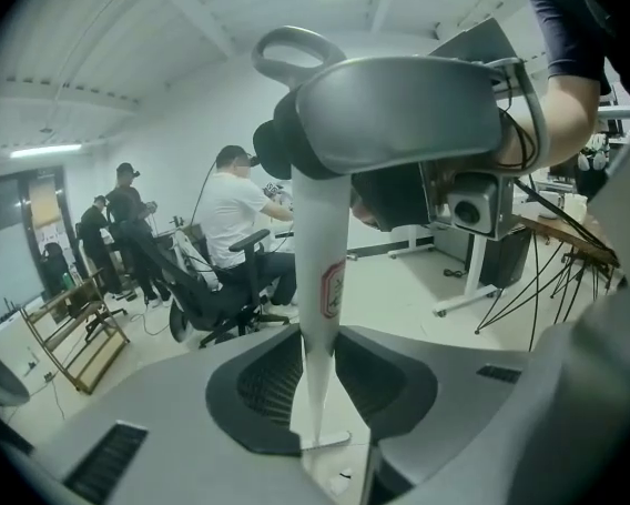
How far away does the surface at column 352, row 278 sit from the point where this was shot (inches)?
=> 64.5 in
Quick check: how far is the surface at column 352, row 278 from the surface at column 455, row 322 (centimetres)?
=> 96.2 cm
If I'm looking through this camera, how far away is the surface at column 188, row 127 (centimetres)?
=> 145.1 cm
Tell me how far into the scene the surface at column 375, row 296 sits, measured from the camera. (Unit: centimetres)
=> 132.2 cm
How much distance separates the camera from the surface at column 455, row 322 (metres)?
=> 0.874 m
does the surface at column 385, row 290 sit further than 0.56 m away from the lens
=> Yep
